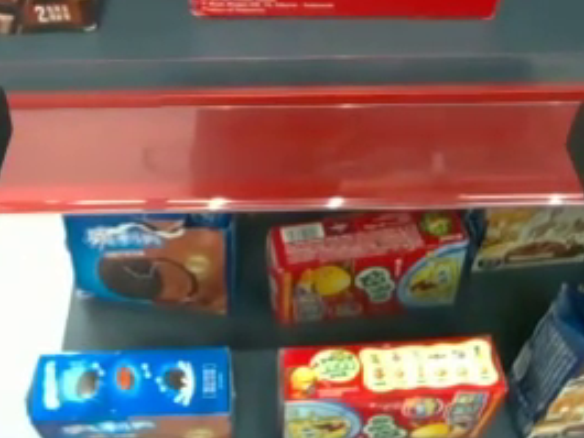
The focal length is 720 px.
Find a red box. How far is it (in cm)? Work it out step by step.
Location: (375, 263)
Opposite edges: (270, 273), (466, 257)
Span in pixels = √((466 - 270)² + (273 - 257)²) = 197 px
Physical span ≈ 14.4 cm
Depth = focal length · physical span / span in pixels = 720 · 14.4 / 197 = 52.6 cm
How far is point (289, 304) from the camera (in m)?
0.543
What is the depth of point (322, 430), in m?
0.473
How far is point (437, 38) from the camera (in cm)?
21.2
